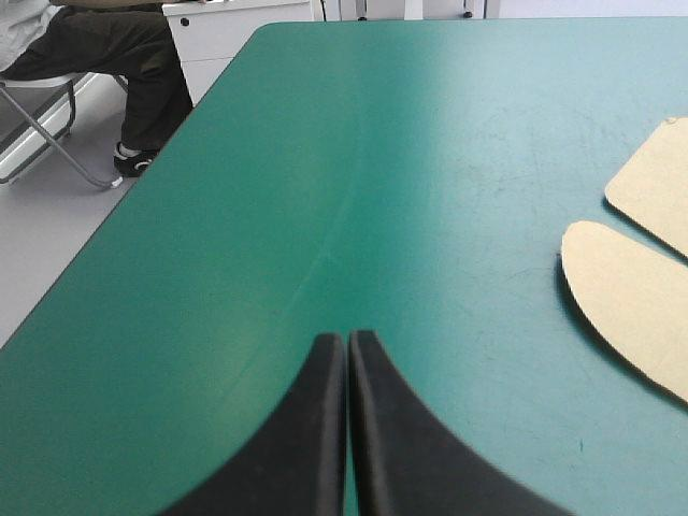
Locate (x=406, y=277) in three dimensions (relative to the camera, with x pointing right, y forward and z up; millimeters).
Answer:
(44, 352, -31)

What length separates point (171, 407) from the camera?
294mm

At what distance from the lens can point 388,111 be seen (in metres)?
0.52

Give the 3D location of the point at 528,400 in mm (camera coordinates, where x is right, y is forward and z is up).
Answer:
(98, 278, -88)

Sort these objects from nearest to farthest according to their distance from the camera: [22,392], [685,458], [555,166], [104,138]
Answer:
[685,458], [22,392], [555,166], [104,138]

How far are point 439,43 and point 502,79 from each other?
11.7 cm

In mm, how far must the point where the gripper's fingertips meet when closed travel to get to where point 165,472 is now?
193

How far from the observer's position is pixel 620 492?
0.787ft

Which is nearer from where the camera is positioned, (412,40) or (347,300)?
(347,300)

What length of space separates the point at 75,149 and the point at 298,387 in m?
2.19

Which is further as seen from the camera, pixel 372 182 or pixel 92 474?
pixel 372 182

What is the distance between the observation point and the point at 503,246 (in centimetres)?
36.5

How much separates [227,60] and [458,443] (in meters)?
1.59

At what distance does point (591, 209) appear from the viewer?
1.269 ft

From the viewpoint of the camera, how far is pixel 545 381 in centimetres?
28.5

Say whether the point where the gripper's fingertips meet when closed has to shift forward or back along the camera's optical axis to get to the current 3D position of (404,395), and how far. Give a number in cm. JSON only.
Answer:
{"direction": "back", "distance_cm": 3.1}

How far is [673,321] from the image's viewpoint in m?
0.31

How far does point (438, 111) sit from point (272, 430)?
470 millimetres

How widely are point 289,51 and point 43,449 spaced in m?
0.51

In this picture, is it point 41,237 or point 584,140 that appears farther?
point 41,237

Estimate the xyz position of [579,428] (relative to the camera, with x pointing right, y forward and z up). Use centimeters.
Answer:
(11.8, 26.5, -9.7)

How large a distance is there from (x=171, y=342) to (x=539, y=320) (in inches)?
8.74

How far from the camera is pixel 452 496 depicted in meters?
0.06

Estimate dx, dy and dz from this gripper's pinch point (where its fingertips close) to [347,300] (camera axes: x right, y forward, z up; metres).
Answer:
(0.004, 0.221, -0.013)

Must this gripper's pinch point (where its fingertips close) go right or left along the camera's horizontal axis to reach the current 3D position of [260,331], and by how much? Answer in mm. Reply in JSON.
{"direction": "left", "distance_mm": 50}

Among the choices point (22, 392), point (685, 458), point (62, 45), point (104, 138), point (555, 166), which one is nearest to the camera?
point (685, 458)

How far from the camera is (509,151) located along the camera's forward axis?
0.45 m
